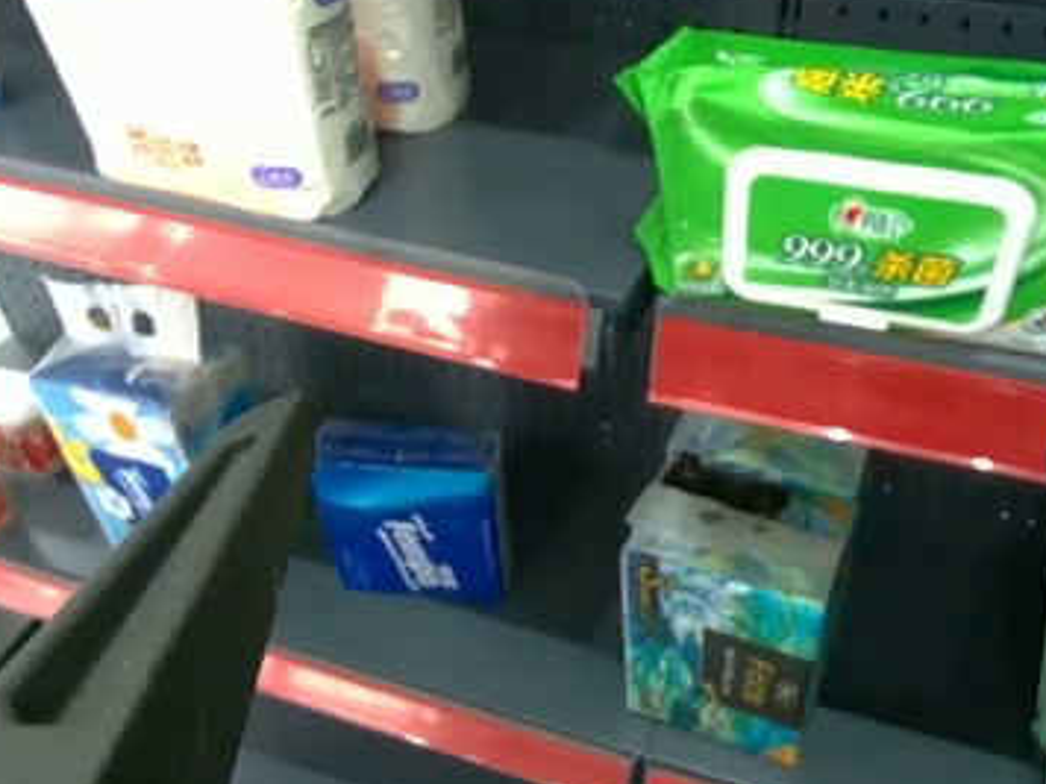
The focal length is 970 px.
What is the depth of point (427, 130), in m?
0.56
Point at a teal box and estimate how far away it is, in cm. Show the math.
Pixel: (730, 576)
Edges: (622, 594), (823, 651)
Size in the image = √((823 - 622)² + (651 - 594)²) = 209 px
True size ≈ 13.3 cm
Depth = focal length · true size / size in the image = 970 · 13.3 / 209 = 61.7 cm
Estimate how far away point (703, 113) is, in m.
0.37
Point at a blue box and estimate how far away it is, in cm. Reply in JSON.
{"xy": [404, 480], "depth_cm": 73.1}
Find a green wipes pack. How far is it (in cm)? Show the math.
Pixel: (906, 192)
Edges: (903, 327), (924, 58)
Size in the image = √((924 - 903)² + (327 - 58)²) = 270 px
True size ≈ 10.5 cm
Depth = focal length · true size / size in the image = 970 · 10.5 / 270 = 37.7 cm
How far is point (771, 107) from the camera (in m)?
0.36
